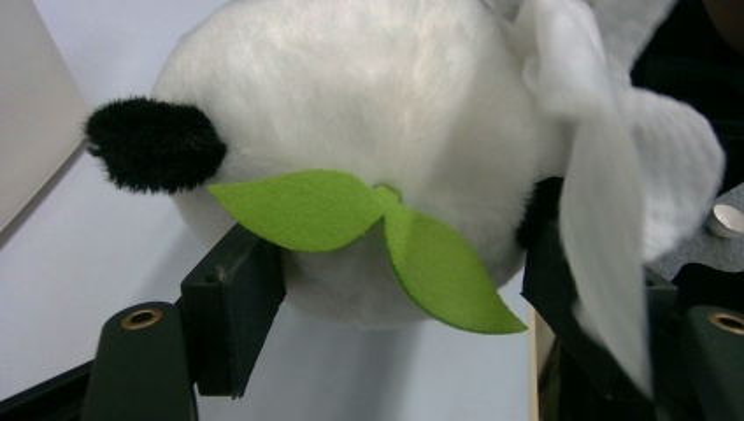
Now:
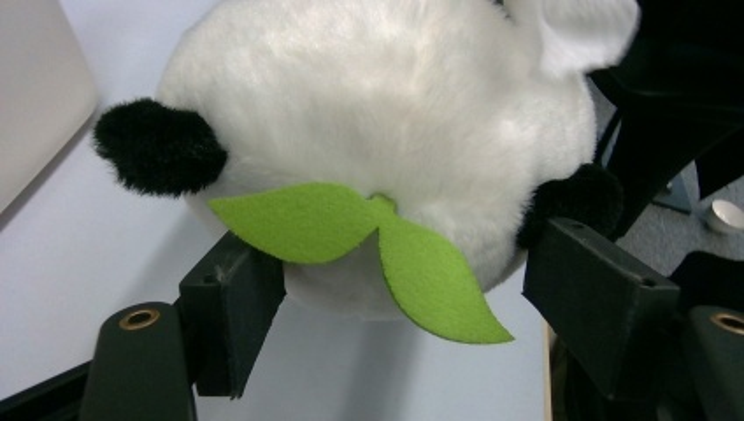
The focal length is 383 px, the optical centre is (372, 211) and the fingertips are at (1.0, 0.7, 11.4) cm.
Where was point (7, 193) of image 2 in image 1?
[8, 209]
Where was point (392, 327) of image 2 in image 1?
[389, 337]
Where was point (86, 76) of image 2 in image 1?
[77, 99]
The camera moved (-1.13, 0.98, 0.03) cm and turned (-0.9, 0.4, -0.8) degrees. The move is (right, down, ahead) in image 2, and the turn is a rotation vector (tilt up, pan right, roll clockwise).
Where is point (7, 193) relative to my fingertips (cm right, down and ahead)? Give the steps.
In image 1: (8, 209)
Lens distortion: small
Without the rotation = (8, 209) rotated by (0.9, -0.4, 0.8) degrees = (3, 198)
Disparity in y = 198 - 193 = 5 px, too small to triangulate
Depth by eye ≈ 19.8 cm
Right of the camera ≈ -19.1 cm
Down from the camera ≈ -0.9 cm
Offset = (right, down, depth) - fingertips = (-19.1, -0.9, 19.8) - (1.0, 0.7, 11.4) = (-20.1, -1.6, 8.4) cm
Between the fingers? no
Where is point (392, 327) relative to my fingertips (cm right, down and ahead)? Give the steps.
In image 1: (389, 337)
Lens distortion: small
Without the rotation = (389, 337) rotated by (0.9, -0.4, 0.8) degrees = (385, 331)
Disparity in x = 385 - 392 = -7 px, too small to triangulate
Depth by eye ≈ 20.1 cm
Right of the camera = (x - centre x) · depth / focal length = (392 - 372) · 20.1 / 383 = 1.0 cm
Down from the camera = (y - centre y) · depth / focal length = (327 - 211) · 20.1 / 383 = 6.1 cm
Offset = (right, down, depth) - fingertips = (1.0, 6.1, 20.1) - (1.0, 0.7, 11.4) = (0.0, 5.4, 8.7) cm
Between the fingers? no
